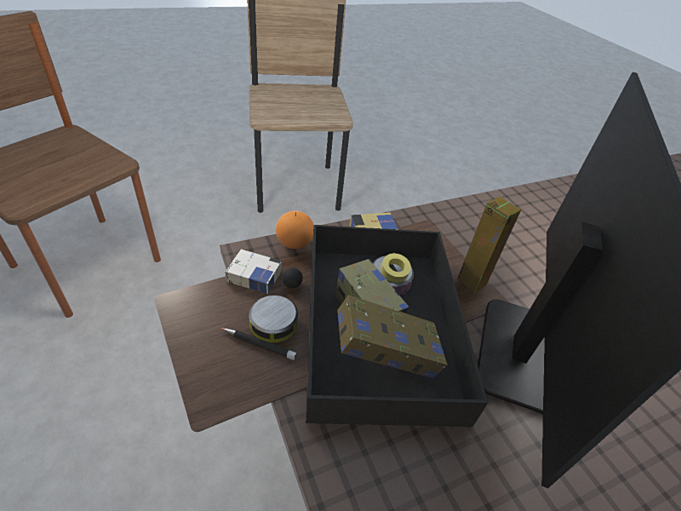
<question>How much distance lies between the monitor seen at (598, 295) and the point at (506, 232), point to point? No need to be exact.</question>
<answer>10 in</answer>
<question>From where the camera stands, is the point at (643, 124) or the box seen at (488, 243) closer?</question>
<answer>the point at (643, 124)</answer>
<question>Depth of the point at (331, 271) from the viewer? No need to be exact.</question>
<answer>36 in</answer>
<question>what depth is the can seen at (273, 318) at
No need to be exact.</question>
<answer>30 in</answer>
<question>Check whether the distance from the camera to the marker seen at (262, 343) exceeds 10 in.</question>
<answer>yes</answer>
